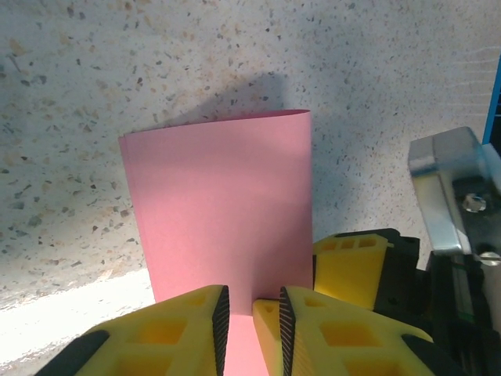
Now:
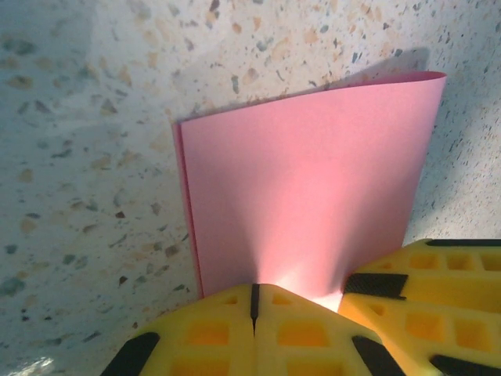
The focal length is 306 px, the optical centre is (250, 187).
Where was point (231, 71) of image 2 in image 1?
[152, 111]
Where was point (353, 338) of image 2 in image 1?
on the gripper
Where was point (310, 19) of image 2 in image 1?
[196, 83]
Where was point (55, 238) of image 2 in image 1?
[58, 196]
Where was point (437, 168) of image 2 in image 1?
[330, 176]
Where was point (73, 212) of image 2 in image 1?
[68, 182]
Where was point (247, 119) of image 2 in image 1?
[165, 136]
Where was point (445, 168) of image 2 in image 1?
[337, 176]
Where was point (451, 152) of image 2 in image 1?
[339, 165]
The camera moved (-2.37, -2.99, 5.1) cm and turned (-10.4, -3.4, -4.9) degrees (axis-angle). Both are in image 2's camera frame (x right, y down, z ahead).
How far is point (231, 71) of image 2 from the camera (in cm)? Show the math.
In image 1: (152, 111)
Lens distortion: small
Without the rotation = (152, 111) rotated by (10.4, 3.4, 4.9) degrees = (175, 42)
Disparity in x = 175 - 231 = -56 px
Pixels from centre = 175 - 250 = -75 px
Depth = (focal length * move right - pixels from centre * move ahead) / disparity = (306 * (-2.37) - (-75) * 5.1) / (-56) = (-725.22 - (-382.5)) / (-56) = -342.72 / (-56) = 6.1 cm
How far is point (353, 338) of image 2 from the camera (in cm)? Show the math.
In image 1: it moves with the camera, so can't triangulate
Depth by eye ≈ 6.0 cm
